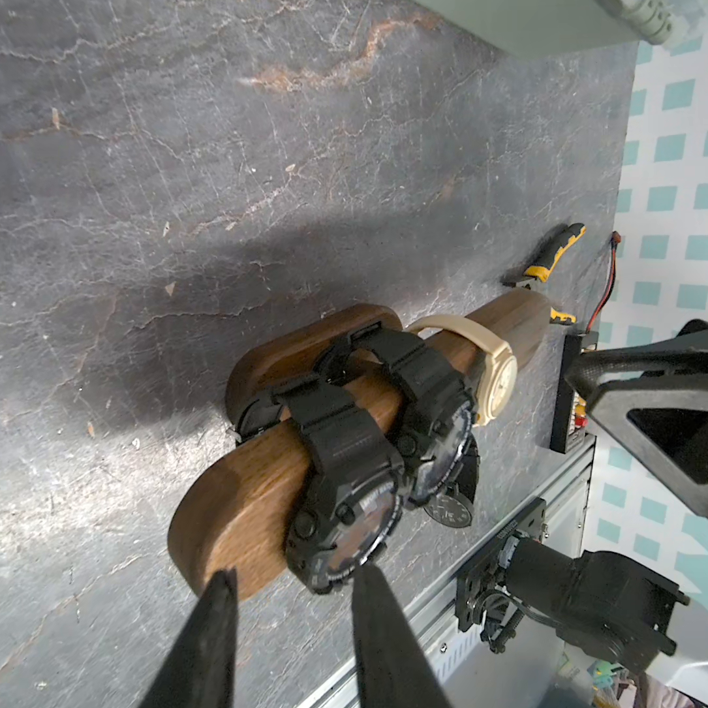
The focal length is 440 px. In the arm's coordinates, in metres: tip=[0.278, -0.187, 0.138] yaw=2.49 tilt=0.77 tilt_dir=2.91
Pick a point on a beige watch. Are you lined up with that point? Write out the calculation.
Beige watch: pixel (494, 390)
Going straight down, the gripper lands at: (181, 500)
Error right in the image ≈ 0.156 m
Error up in the image ≈ 0.008 m
Image right, in the arm's axes = (cos(yaw), sin(yaw)) = (cos(2.49), sin(2.49)) = (-0.795, 0.606)
Image up, in the arm's axes = (-sin(yaw), cos(yaw)) = (-0.606, -0.795)
Move = error right × image right + error up × image up = 0.156 × (-0.795, 0.606) + 0.008 × (-0.606, -0.795) = (-0.129, 0.088) m
Goal = tip + move = (0.278, -0.187) + (-0.129, 0.088) = (0.149, -0.099) m
Length of the move = √((-0.129)² + 0.088²) = 0.156 m
Lined up (within 0.02 m)? 0.156 ≥ 0.02, so no
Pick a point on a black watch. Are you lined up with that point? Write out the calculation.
Black watch: pixel (429, 434)
Going straight down, the gripper lands at: (181, 500)
Error right in the image ≈ 0.090 m
Error up in the image ≈ 0.006 m
Image right, in the arm's axes = (cos(yaw), sin(yaw)) = (cos(2.49), sin(2.49)) = (-0.795, 0.606)
Image up, in the arm's axes = (-sin(yaw), cos(yaw)) = (-0.606, -0.795)
Move = error right × image right + error up × image up = 0.090 × (-0.795, 0.606) + 0.006 × (-0.606, -0.795) = (-0.075, 0.050) m
Goal = tip + move = (0.278, -0.187) + (-0.075, 0.050) = (0.203, -0.137) m
Length of the move = √((-0.075)² + 0.050²) = 0.090 m
Lined up (within 0.02 m)? 0.090 ≥ 0.02, so no
